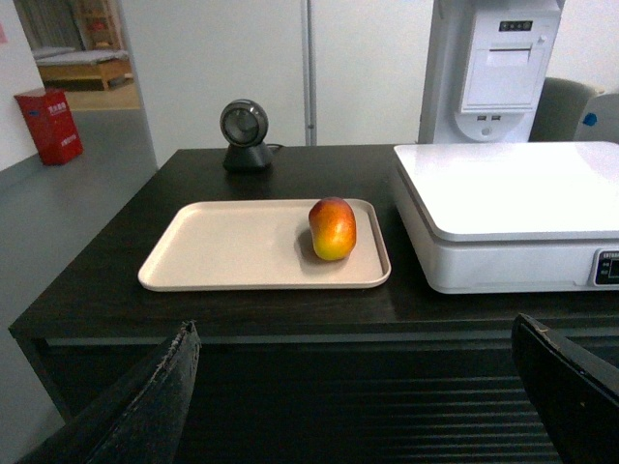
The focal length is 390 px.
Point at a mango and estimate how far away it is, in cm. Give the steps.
Location: (333, 229)
Opposite edges: (310, 233), (356, 226)
Apparent size = √((356 − 310)² + (233 − 226)²) = 47 px
True size ≈ 5.8 cm
Distance from the camera = focal length × true size ÷ apparent size = 390 × 5.8 ÷ 47 = 48.1 cm
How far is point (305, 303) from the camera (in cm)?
42.9
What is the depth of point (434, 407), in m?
0.444
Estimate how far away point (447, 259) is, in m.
0.391
